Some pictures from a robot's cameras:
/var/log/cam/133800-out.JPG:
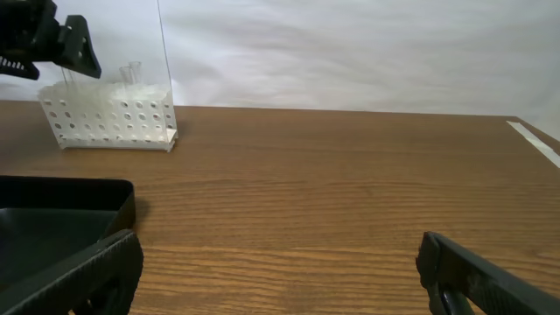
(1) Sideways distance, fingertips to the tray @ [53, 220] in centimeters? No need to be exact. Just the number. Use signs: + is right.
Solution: -26
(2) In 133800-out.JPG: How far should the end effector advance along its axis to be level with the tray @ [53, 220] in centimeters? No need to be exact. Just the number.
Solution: 18
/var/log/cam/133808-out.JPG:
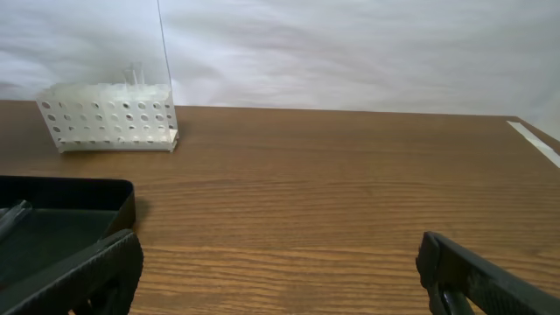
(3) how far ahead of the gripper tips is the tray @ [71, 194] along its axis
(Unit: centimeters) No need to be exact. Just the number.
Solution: 20
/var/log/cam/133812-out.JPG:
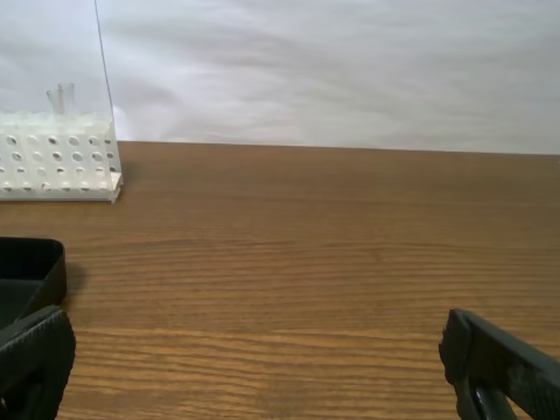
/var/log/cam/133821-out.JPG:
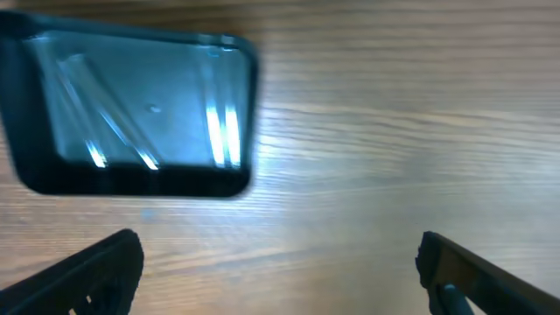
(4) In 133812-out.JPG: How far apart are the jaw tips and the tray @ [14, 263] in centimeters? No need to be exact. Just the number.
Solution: 32
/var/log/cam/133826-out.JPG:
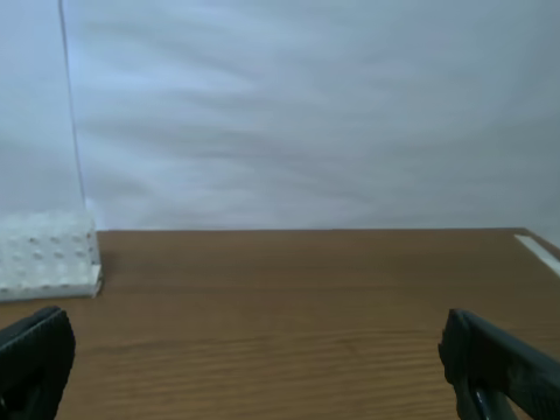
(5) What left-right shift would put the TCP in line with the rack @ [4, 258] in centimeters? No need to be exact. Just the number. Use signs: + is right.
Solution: -28
